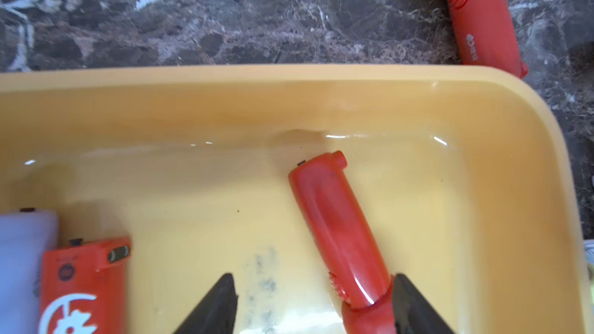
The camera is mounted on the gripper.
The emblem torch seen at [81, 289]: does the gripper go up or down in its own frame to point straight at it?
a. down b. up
a.
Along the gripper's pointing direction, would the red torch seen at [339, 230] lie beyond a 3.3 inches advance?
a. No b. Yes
a.
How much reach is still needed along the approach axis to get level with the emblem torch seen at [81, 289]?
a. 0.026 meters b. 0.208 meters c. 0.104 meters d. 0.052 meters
a.
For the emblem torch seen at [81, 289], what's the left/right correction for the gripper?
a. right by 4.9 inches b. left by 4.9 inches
b.
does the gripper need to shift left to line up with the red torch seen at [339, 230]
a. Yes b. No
b.
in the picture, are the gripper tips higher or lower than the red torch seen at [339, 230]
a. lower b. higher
a.
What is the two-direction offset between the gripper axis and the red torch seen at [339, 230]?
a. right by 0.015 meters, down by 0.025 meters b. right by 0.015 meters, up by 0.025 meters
a.
